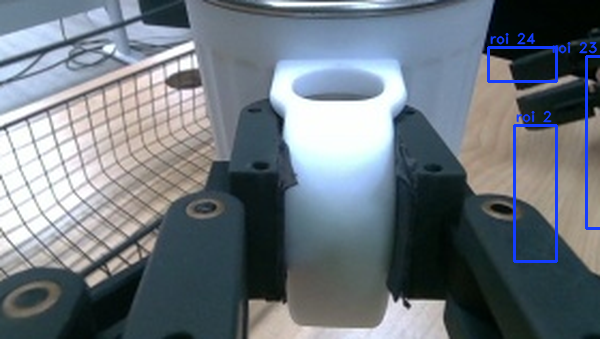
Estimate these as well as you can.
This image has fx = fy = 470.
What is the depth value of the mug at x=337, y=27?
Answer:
0.101 m
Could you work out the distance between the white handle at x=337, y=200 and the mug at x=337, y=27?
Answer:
0.040 m
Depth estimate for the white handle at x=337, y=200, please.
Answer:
0.086 m
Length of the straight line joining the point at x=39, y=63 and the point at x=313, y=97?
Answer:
2.281 m
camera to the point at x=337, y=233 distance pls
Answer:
0.087 m
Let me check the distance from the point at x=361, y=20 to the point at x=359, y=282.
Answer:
0.055 m
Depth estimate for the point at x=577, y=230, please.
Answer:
0.302 m
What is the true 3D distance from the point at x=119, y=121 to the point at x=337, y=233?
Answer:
0.384 m
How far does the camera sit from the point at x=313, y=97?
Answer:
0.107 m
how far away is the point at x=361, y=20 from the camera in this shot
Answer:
0.100 m
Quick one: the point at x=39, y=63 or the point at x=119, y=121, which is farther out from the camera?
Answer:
the point at x=39, y=63
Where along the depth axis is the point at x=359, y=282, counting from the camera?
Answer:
0.093 m
